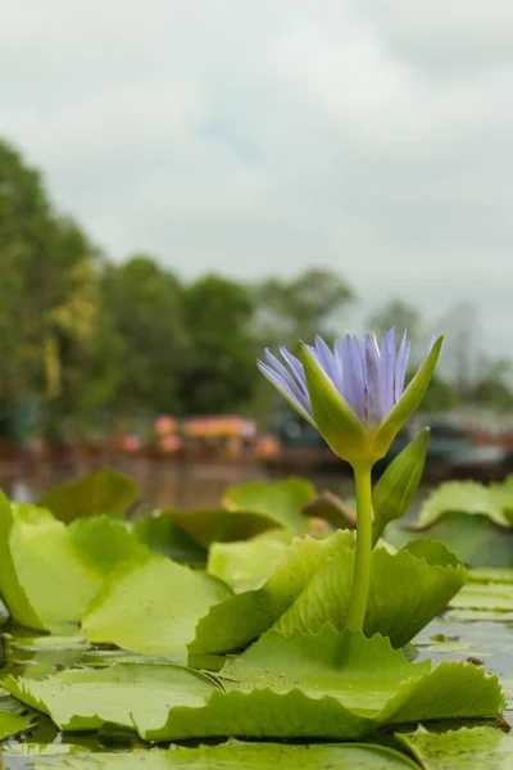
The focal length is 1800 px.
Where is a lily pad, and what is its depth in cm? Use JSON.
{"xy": [330, 593], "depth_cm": 118.7}
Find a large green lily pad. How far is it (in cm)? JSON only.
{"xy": [269, 691], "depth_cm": 101.7}
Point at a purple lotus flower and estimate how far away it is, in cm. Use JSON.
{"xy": [346, 375], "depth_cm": 112.5}
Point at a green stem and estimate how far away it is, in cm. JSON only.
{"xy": [362, 548], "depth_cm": 112.1}
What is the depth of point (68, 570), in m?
1.472
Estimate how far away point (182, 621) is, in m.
1.337
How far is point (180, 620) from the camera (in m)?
1.338
